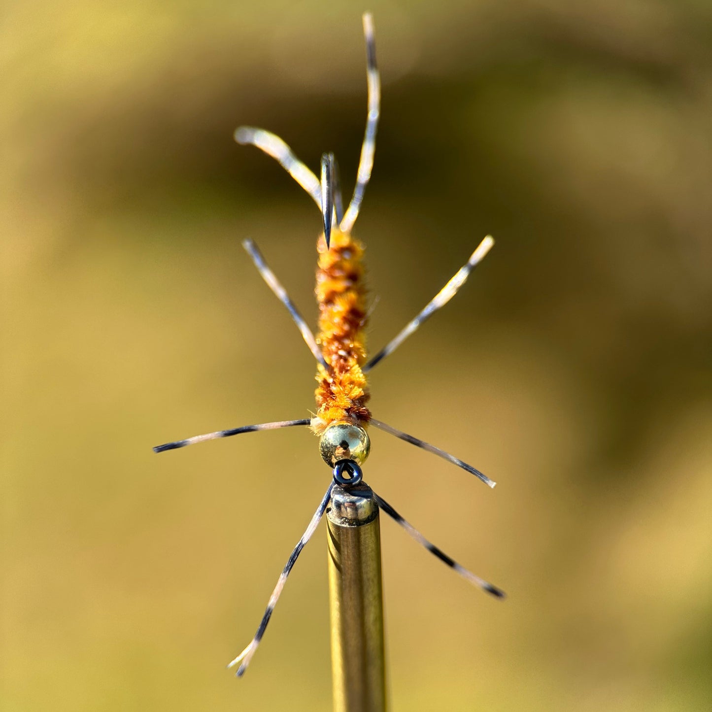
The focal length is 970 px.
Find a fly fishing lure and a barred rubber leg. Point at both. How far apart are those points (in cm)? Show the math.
Fly fishing lure: pixel (342, 337), depth ≈ 7.2 cm
Barred rubber leg: pixel (370, 125), depth ≈ 7.6 cm
Difference in the image plane ≈ 1.7 cm
Depth difference = 7.6 − 7.2 = 0.4 cm
Total distance = √(difference in the image plane² + depth difference²) = √(1.7² + 0.4²) = 1.7 cm
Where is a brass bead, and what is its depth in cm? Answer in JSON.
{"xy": [345, 443], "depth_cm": 6.9}
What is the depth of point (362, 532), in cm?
7.0
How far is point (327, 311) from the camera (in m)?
0.07
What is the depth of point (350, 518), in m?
0.07
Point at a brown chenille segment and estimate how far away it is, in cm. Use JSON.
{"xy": [340, 332], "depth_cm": 7.2}
